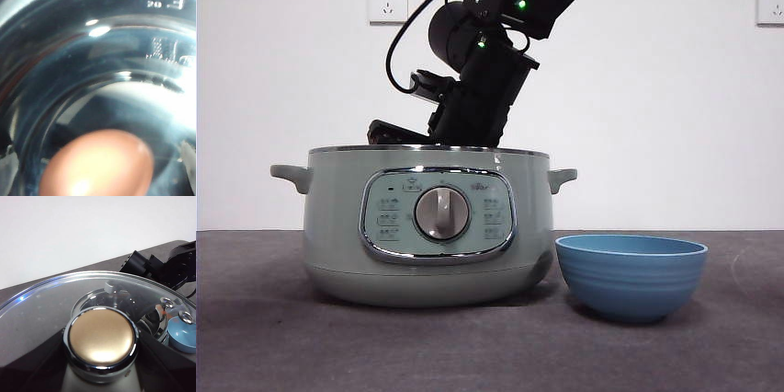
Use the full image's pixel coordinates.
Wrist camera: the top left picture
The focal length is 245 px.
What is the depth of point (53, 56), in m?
0.140
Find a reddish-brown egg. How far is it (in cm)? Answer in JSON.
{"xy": [96, 176], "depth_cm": 10.3}
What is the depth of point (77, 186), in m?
0.101
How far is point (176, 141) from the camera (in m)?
0.161
